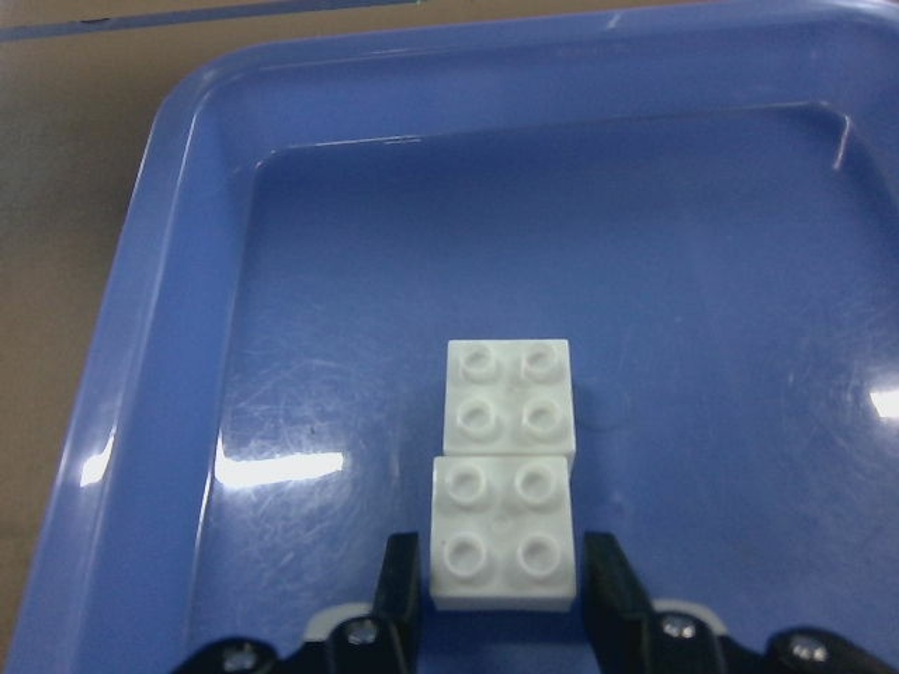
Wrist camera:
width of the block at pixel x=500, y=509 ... 3.1 cm
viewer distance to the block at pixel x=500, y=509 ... 15.0 cm
